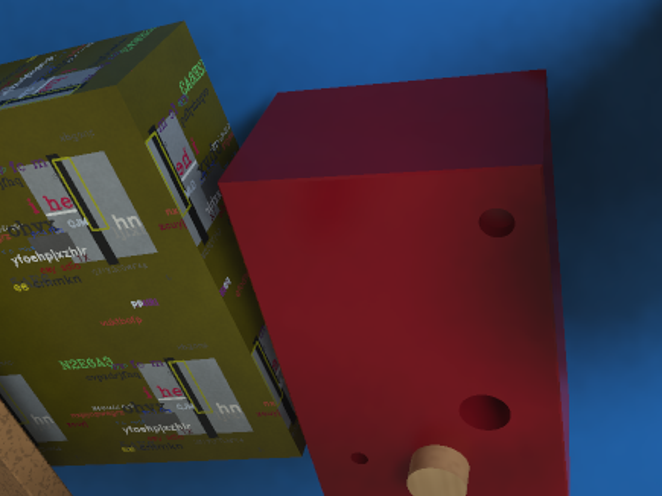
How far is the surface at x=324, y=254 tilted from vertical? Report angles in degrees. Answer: 90
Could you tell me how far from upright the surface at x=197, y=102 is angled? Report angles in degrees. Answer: 0
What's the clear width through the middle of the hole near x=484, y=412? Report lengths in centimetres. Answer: 1
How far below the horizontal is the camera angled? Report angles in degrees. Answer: 50
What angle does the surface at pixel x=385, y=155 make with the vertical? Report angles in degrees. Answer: 0
